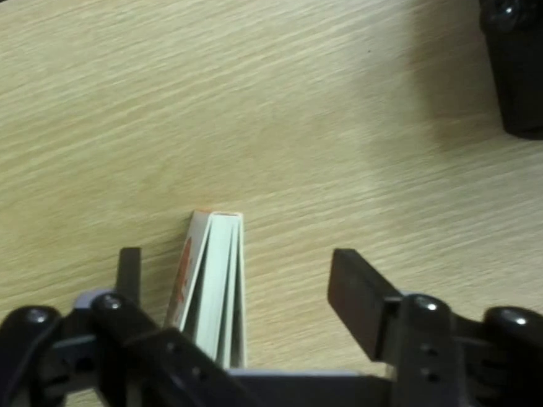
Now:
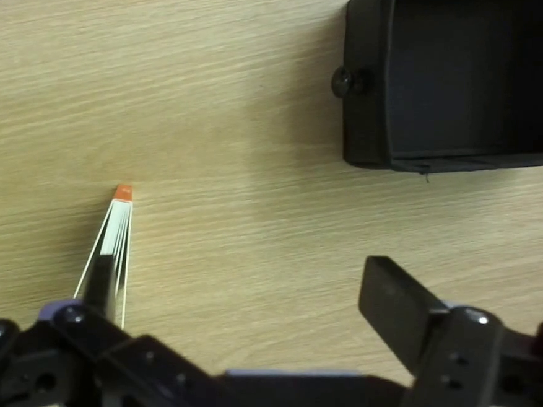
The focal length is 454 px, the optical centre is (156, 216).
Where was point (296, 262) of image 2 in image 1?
[463, 288]
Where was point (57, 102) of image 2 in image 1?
[98, 113]
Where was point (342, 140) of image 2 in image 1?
[497, 106]
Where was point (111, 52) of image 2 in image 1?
[162, 39]
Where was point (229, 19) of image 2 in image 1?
out of view
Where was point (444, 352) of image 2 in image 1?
on the gripper
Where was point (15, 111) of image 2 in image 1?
[45, 133]
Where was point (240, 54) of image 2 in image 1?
[333, 14]
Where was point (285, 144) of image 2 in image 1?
[417, 123]
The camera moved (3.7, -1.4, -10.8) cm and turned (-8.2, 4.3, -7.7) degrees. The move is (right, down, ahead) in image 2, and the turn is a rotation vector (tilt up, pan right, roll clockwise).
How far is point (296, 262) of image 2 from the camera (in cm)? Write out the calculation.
Same point in image 1: (463, 288)
Lens distortion: small
Corrected for the turn = (463, 288) rotated by (8.2, -4.3, 7.7) degrees = (404, 256)
Shift in x = 404 - 296 = 108 px
Pixels from centre = 404 - 156 = 248 px
Depth = (focal length · move right - pixels from centre · move ahead) / shift = (454 · 3.7 - 248 · (-10.8)) / 108 = (1679.8 - (-2678.4)) / 108 = 4358.2 / 108 = 40.4 cm
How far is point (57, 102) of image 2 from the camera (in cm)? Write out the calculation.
Same point in image 1: (98, 113)
Lens distortion: small
Corrected for the turn = (98, 113) rotated by (8.2, -4.3, 7.7) degrees = (79, 31)
Shift in y = 31 - 102 = -71 px
Pixels from centre = 31 - 216 = -185 px
Depth = (focal length · move down - pixels from centre · move ahead) / shift = (454 · (-1.4) - (-185) · (-10.8)) / (-71) = (-635.6 - 1998) / (-71) = -2633.6 / (-71) = 37.1 cm
